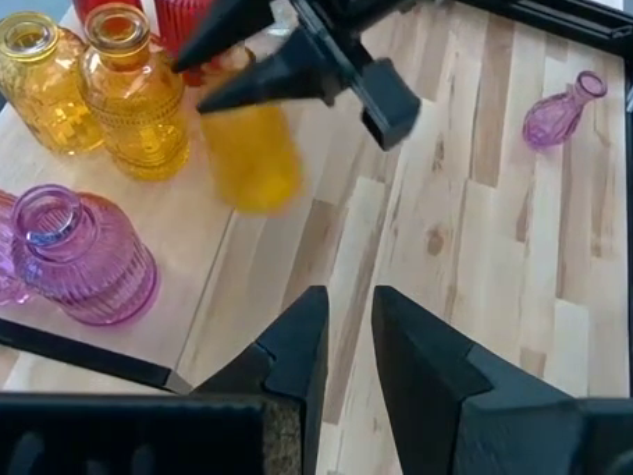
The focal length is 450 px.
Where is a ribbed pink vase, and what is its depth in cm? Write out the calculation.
Location: (81, 257)
Edges: (51, 299), (116, 205)
Apparent size = √((116 - 51)² + (299 - 205)²) = 114 px
Real size ≈ 5.8 cm
Distance = focal length × real size / apparent size = 450 × 5.8 / 114 = 22.9 cm
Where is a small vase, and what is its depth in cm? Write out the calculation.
Location: (554, 113)
Edges: (549, 96), (577, 123)
Apparent size = √((577 - 549)² + (123 - 96)²) = 39 px
Real size ≈ 4.8 cm
Distance = focal length × real size / apparent size = 450 × 4.8 / 39 = 55.4 cm
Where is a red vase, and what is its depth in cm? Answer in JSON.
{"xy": [187, 2], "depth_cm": 31.8}
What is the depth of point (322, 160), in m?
0.550
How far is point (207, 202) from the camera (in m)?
0.351
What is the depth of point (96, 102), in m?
0.270
